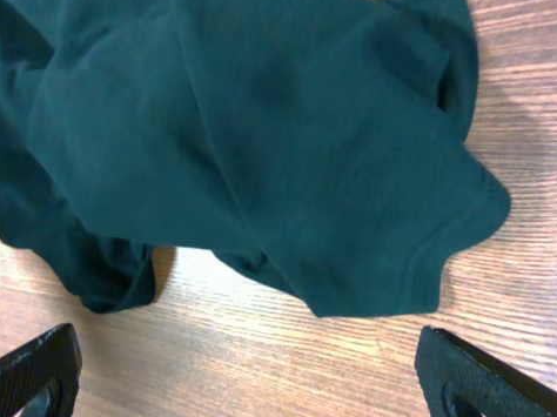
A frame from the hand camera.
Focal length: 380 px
- find the forward offset of the dark cloth near <239, 125> from the fingertips along the gripper's axis
Use centimetres. Answer in a sentence.
- I'd say 11 centimeters.
- Tell me the horizontal and vertical moves to align the end effector with the dark cloth near <239, 125>. Use centimetres. Tell me briefly.
- 1 centimeter left and 3 centimeters up, roughly.
